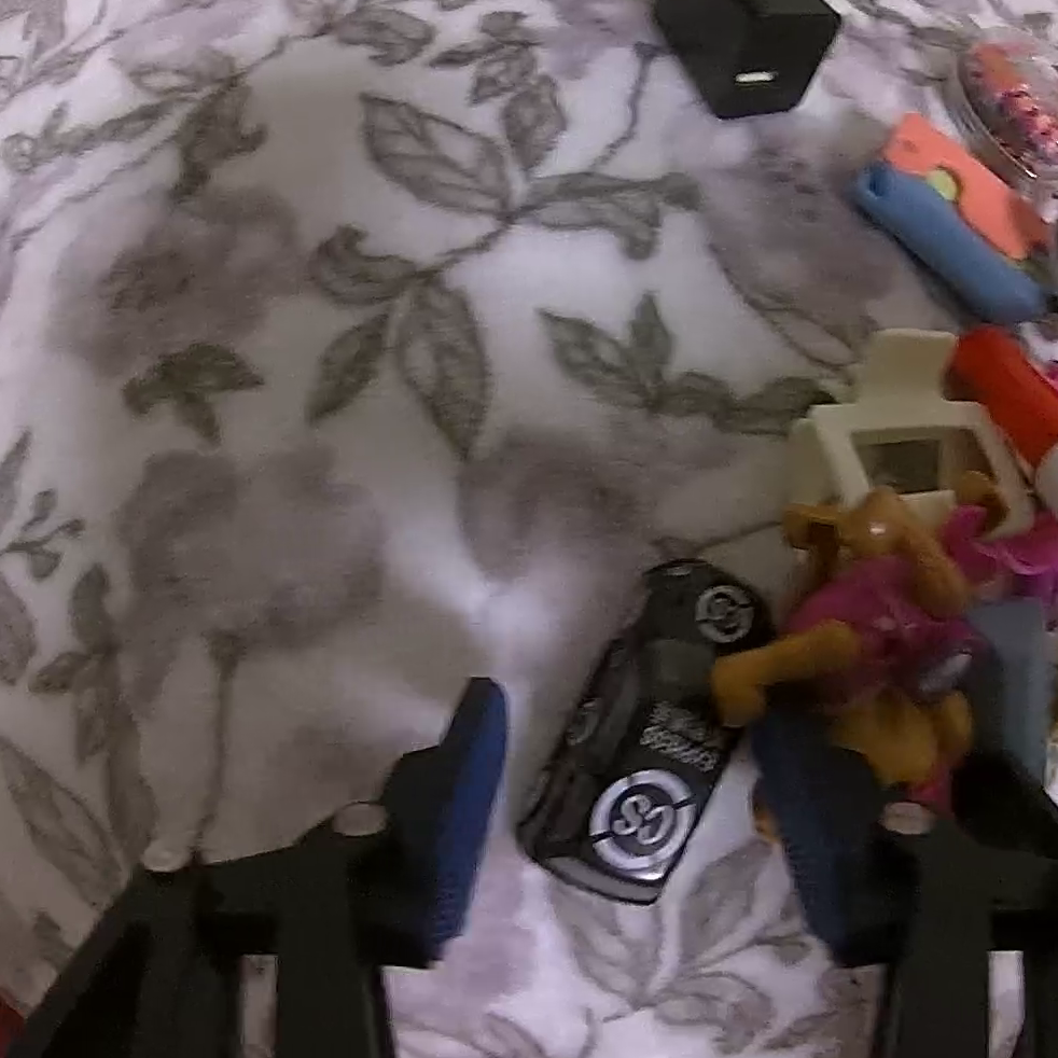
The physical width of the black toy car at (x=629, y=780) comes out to 3.1 centimeters.
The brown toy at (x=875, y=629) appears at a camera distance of 10.9 centimeters.
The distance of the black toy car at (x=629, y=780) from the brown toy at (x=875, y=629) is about 5.1 centimeters.
